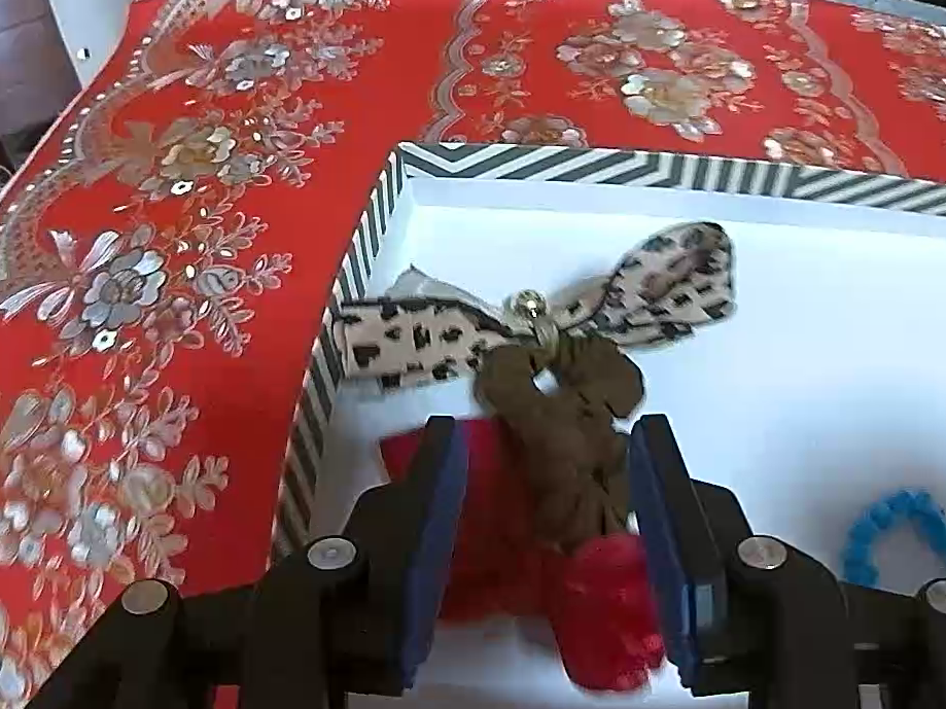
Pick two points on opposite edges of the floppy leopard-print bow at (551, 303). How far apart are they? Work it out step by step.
True span ~ 13.6 cm
Edge pixels: (336, 341), (730, 273)
Span in the image = sqrt((730 - 336)**2 + (341 - 273)**2) = 400 px
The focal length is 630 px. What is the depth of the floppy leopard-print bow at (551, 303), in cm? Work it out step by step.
Distance from the camera = focal length * true span / span in the image = 630 * 13.6 / 400 = 21.4 cm
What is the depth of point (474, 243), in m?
0.28
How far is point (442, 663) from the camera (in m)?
0.16
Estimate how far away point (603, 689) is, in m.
0.14
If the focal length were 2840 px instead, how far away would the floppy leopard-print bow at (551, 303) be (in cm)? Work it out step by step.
Distance from the camera = focal length * true span / span in the image = 2840 * 13.6 / 400 = 96.6 cm
